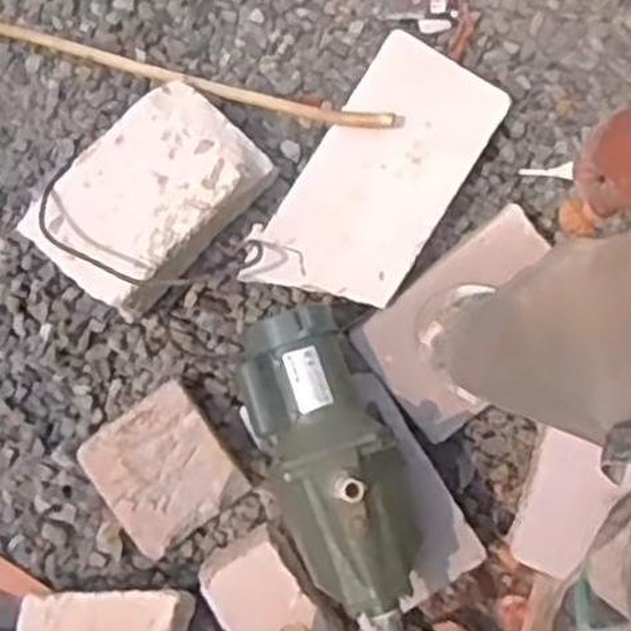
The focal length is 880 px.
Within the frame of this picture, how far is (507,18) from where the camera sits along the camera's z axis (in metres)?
1.271

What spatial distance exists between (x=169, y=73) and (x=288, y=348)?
1.471 feet

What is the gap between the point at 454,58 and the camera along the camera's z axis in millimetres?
1253

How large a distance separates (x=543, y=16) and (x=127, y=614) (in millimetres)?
1012

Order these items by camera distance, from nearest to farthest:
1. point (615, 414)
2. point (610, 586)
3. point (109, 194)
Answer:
point (615, 414) → point (610, 586) → point (109, 194)

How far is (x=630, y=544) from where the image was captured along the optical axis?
1020 millimetres

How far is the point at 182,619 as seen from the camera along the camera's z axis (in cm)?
117.2

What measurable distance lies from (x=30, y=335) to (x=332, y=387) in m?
0.441

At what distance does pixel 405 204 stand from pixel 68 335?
0.499m

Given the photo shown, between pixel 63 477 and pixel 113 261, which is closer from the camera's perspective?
pixel 113 261

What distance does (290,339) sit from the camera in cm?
110.1

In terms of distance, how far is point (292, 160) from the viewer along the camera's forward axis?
124.1 cm

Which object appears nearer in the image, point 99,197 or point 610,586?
point 610,586

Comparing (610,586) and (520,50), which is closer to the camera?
(610,586)

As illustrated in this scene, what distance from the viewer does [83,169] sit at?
3.820ft

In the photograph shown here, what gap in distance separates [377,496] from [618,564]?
285mm

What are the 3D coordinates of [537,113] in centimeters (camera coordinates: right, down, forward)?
(31.9, -29.0, 124.4)

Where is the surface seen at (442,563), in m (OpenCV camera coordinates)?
(0.163, 0.316, 1.169)

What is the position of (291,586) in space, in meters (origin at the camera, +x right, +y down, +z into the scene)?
(-0.031, 0.348, 1.183)

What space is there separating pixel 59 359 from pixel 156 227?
0.247 meters

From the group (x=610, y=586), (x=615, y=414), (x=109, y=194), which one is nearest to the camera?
(x=615, y=414)

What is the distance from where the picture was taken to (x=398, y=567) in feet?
3.460

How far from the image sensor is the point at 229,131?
3.812ft
